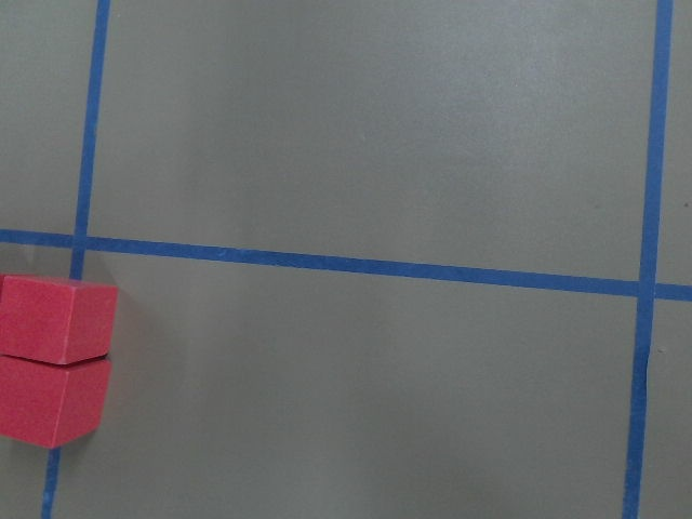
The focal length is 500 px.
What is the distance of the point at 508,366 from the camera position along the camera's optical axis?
1.086ft

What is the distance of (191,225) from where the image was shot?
1.180 ft

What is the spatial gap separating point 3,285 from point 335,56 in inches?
10.59

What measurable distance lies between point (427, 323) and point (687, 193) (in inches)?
7.43

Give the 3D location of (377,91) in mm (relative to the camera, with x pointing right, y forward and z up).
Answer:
(22, 349, 116)

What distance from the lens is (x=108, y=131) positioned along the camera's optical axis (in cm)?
37.0

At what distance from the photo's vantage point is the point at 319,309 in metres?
0.347

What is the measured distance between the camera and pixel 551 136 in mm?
335

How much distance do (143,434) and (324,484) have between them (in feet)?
0.442

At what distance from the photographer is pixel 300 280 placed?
0.349 metres

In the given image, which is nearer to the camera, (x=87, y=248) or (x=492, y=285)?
(x=492, y=285)

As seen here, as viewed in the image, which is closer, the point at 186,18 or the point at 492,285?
the point at 492,285

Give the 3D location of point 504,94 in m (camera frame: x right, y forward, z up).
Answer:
(0.108, 0.339, 0.111)

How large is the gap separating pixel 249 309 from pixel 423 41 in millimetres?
224

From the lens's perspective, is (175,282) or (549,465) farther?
(175,282)

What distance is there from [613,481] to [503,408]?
8.2 cm

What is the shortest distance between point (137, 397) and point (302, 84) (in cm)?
25.3

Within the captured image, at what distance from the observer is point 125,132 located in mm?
368

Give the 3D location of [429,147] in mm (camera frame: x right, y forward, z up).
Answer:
(57, 343, 76)

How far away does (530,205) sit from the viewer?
33.4 centimetres

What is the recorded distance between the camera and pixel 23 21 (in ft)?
1.252
